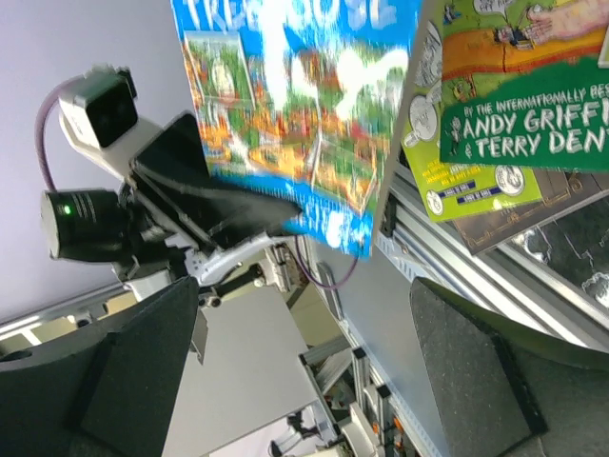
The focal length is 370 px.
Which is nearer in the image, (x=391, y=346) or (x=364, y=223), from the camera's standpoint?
(x=364, y=223)

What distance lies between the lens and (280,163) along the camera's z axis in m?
0.23

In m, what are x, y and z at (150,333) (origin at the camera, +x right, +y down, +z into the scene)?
(-0.044, 0.028, 0.104)

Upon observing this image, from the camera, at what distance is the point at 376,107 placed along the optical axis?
184 mm

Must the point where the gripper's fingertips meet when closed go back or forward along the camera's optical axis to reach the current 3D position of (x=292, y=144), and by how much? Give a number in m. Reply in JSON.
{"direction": "forward", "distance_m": 0.073}

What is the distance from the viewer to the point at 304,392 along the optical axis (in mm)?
2372

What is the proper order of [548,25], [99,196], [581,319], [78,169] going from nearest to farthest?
1. [548,25]
2. [581,319]
3. [99,196]
4. [78,169]

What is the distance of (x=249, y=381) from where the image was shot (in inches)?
93.42

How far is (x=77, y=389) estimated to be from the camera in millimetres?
72

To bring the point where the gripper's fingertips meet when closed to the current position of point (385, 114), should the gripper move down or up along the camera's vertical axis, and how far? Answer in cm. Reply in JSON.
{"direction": "up", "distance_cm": 7.8}

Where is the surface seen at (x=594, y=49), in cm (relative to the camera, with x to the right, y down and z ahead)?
(13.2, -8.4, 17.0)

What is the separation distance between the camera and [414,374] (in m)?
0.64

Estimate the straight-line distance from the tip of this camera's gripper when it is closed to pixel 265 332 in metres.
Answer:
2.59

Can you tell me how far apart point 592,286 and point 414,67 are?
216mm

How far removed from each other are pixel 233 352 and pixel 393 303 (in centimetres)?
209.5

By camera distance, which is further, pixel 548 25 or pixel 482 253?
pixel 482 253

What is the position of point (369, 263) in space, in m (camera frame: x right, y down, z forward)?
(0.107, 0.053, 0.650)

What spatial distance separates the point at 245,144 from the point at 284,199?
45mm

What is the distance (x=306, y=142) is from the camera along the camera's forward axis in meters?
0.22

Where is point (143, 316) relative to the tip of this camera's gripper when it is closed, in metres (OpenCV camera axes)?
(-0.043, 0.003, -0.049)

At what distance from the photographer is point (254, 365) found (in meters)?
2.45

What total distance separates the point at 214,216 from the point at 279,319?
2.52m

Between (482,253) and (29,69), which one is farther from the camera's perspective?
(29,69)

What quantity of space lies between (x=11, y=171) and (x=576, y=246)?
0.82m

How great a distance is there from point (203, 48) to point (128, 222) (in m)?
0.20

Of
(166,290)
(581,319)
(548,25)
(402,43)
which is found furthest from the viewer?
(581,319)

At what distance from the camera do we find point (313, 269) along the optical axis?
43.08 inches
